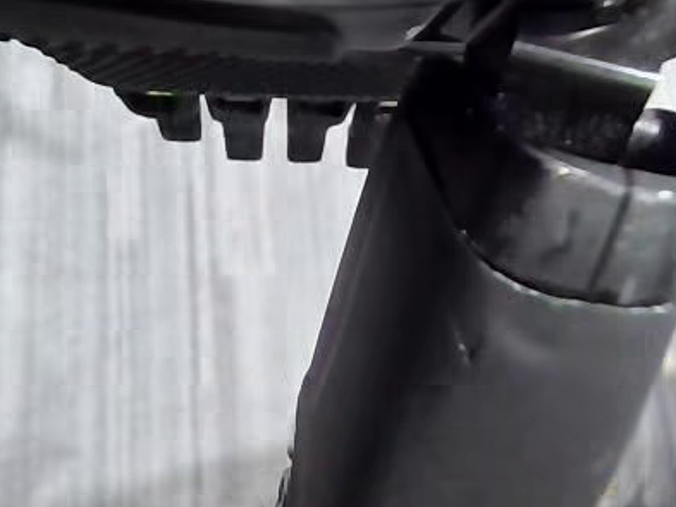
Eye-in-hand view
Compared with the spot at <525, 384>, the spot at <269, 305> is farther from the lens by 59.9 centimetres.
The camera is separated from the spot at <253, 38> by 5.3 centimetres.
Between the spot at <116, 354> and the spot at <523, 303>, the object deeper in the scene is the spot at <116, 354>.
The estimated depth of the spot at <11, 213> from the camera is 53.2 centimetres.
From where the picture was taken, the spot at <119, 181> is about 58.8 centimetres away.
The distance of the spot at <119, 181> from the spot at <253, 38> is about 59.5 centimetres.
